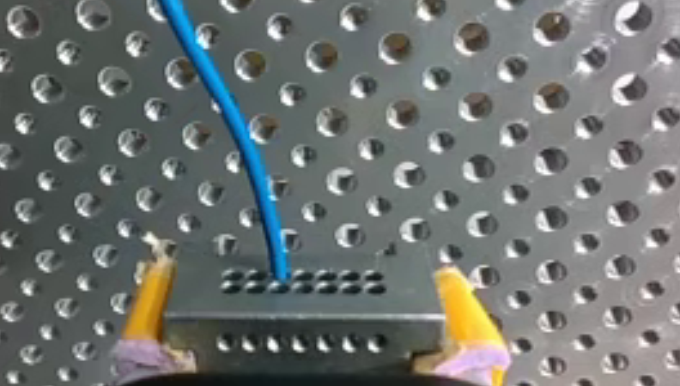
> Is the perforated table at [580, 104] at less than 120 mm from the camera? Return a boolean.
false
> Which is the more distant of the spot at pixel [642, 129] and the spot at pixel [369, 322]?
spot at pixel [642, 129]
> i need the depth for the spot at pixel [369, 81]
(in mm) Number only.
219
